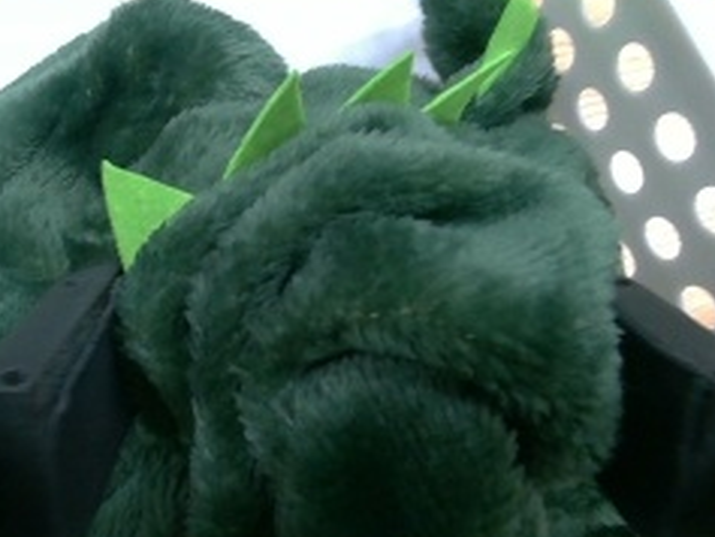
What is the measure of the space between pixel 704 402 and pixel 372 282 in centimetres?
3.6

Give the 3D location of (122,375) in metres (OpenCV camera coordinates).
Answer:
(-0.029, 0.013, 0.078)

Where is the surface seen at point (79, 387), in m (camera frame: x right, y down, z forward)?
(-0.030, 0.013, 0.067)

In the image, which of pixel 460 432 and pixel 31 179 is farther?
pixel 31 179

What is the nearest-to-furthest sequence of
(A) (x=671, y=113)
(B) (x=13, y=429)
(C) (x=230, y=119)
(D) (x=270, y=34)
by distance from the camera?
(B) (x=13, y=429)
(C) (x=230, y=119)
(A) (x=671, y=113)
(D) (x=270, y=34)

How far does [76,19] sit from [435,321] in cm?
15.8

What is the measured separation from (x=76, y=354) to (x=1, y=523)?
1.9cm

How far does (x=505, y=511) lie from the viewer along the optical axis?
65 millimetres

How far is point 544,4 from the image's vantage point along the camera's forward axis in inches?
5.41

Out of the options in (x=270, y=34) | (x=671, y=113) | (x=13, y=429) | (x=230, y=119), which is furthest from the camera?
(x=270, y=34)

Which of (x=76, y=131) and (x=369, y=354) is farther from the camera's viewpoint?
(x=76, y=131)

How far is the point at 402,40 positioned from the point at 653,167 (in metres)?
0.084

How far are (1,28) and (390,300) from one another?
16.3 centimetres

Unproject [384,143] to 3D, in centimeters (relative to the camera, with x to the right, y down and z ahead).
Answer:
(0.2, -1.2, 6.5)

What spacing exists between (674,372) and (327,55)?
0.135 m

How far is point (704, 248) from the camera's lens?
0.122 metres

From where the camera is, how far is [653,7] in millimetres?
114

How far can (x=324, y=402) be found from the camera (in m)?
0.065

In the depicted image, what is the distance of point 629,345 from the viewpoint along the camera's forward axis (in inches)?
3.16

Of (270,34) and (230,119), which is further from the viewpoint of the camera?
(270,34)

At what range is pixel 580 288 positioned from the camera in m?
0.068

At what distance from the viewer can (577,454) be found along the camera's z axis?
0.209 ft

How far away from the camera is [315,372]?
2.66 inches
